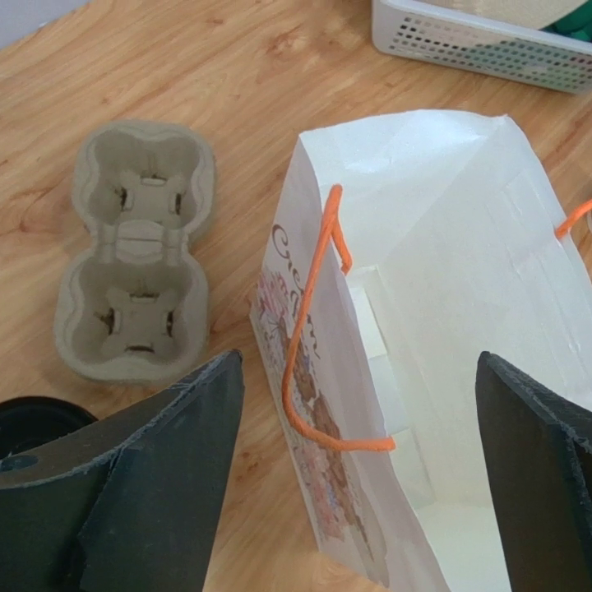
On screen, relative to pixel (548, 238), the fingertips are lower.
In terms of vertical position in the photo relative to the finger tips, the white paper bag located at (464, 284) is further up.
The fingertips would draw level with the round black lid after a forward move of 7.2 cm.
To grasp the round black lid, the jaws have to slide left.
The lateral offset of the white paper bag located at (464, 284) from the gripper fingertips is 6.8 cm to the right.
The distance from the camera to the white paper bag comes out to 35.3 cm.
